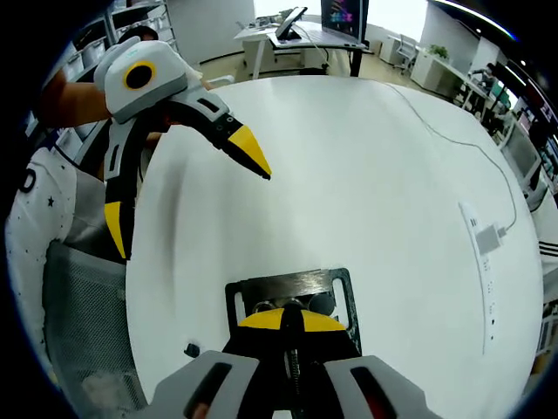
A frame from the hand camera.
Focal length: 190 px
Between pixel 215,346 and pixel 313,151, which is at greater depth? pixel 313,151
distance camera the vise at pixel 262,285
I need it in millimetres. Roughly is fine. 153
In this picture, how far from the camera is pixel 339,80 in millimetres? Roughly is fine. 386
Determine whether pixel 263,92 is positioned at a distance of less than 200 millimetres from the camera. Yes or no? no
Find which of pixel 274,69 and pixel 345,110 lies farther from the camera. pixel 274,69
